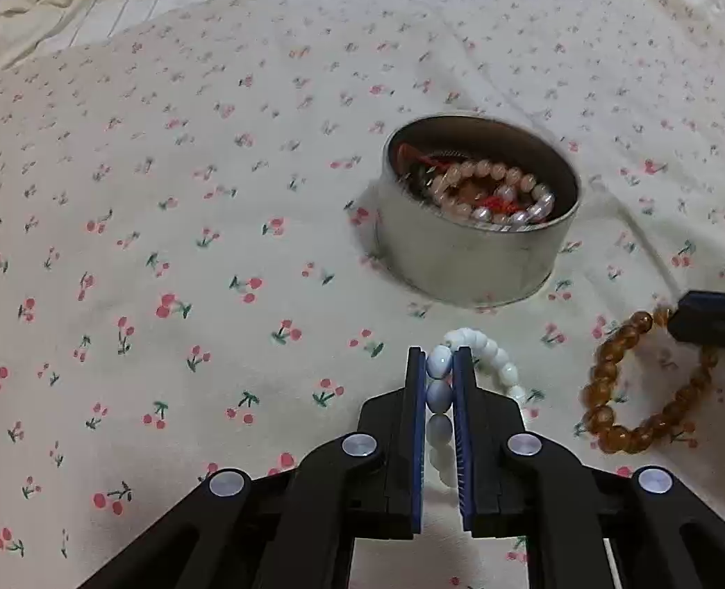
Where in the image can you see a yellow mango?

No yellow mango in view, so I can't say.

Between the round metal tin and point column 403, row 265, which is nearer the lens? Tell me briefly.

Going with the round metal tin.

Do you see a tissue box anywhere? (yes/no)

No.

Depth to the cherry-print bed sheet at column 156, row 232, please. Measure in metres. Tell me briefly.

It's about 0.209 m away.

